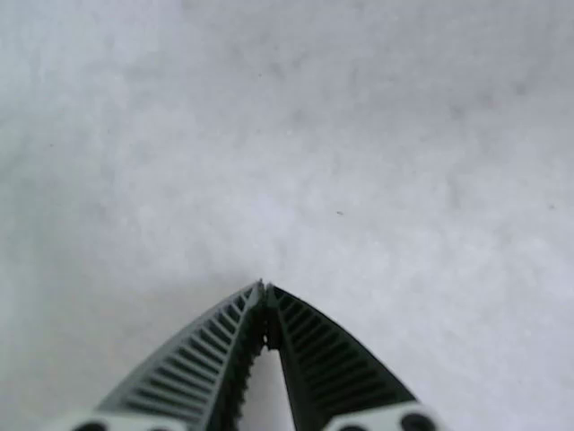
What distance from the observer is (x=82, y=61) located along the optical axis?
201mm

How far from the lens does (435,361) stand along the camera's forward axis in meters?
0.163

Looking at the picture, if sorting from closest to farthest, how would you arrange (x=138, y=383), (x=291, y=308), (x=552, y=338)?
(x=138, y=383), (x=291, y=308), (x=552, y=338)

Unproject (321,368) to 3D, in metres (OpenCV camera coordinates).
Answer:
(0.008, 0.035, 0.094)

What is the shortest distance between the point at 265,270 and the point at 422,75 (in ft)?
0.373

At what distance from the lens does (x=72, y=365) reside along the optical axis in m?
0.172

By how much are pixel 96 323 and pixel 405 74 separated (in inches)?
6.94

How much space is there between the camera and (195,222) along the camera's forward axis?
18.0cm

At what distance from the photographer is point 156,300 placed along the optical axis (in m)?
0.175

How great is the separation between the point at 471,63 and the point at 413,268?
9.8 cm

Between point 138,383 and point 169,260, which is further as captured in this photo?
point 169,260

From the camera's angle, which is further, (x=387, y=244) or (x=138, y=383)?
(x=387, y=244)

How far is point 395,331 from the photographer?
16.6 cm

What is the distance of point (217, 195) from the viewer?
182 mm

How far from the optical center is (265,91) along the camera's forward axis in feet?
0.624

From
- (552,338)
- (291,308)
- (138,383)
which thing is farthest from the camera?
(552,338)

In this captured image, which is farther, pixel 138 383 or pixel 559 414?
pixel 559 414

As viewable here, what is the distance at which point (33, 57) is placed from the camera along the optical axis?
0.203 metres

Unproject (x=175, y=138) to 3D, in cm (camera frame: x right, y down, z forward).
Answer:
(-5.2, -3.6, 18.9)

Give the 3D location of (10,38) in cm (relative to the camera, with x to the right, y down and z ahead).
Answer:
(-14.2, -9.2, 20.7)

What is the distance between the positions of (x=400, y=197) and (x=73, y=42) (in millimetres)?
176

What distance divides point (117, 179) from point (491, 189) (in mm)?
166

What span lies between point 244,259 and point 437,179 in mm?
91
